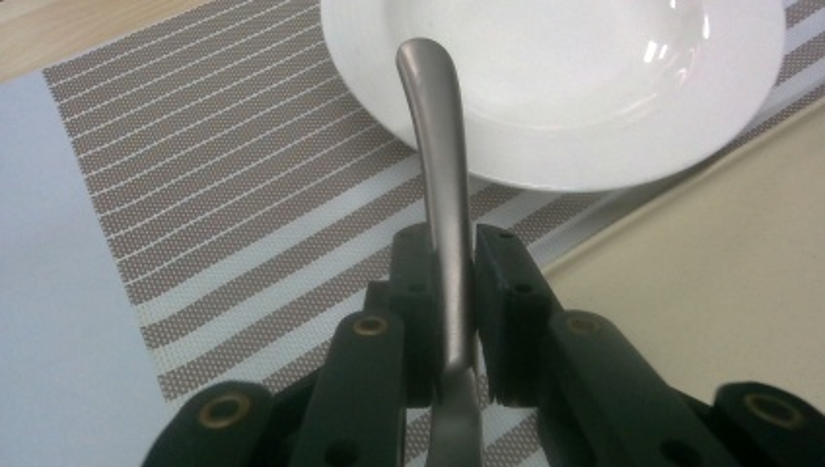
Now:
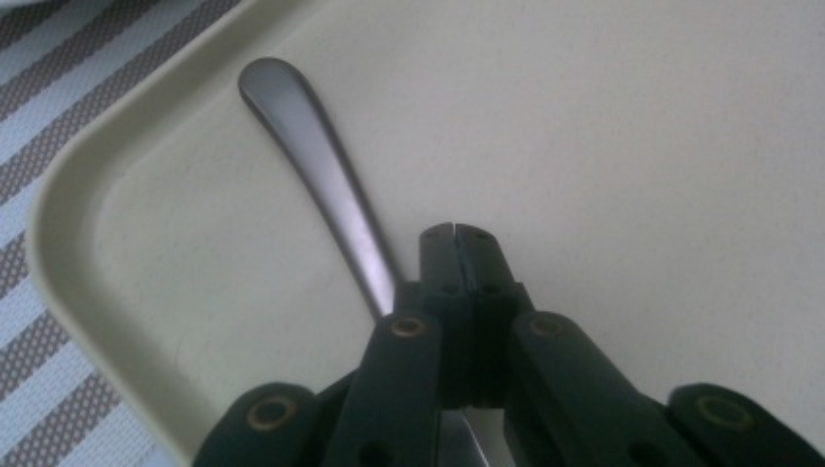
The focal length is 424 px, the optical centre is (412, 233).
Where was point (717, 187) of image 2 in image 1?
out of view
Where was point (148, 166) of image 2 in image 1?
[568, 289]
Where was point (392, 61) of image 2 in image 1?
[740, 256]
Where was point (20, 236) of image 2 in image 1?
hidden
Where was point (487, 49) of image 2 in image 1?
[812, 265]
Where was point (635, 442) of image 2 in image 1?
on the gripper
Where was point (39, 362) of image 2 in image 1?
[486, 407]
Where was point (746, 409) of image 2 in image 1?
on the gripper
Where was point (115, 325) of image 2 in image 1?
hidden
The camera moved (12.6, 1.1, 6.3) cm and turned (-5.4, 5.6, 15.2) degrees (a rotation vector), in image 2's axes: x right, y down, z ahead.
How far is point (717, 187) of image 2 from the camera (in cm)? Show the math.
In image 1: out of view, so can't triangulate
Depth by eye: about 12.2 cm
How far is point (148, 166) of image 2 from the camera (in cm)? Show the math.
In image 1: (568, 289)
Lens distortion: small
With the camera's turn undone = (568, 289) rotated by (5.4, -5.6, -15.2) degrees = (526, 212)
Parallax in x = 526 - 148 = 378 px
Pixels from centre = 526 - 412 = 114 px
Depth = (focal length * move right - pixels from centre * move ahead) / parallax = (424 * 12.6 - 114 * 6.3) / 378 = (5342.4 - 718.2) / 378 = 4624.2 / 378 = 12.2 cm
